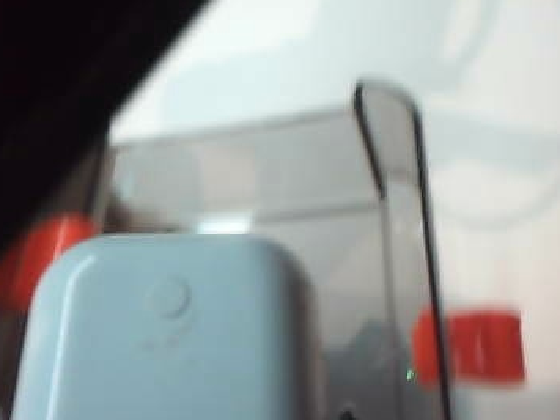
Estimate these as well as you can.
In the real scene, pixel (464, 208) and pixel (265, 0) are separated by 16.8 cm, point to point.
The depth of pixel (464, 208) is 27.4 cm.
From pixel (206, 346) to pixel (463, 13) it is 26.9 cm.
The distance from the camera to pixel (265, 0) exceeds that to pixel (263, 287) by 26.4 cm.
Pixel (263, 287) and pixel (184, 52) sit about 27.9 cm from each other.
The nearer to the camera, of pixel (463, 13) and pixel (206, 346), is pixel (206, 346).
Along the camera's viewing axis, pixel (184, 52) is 36.9 cm out.
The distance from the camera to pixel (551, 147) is 27.9 cm.
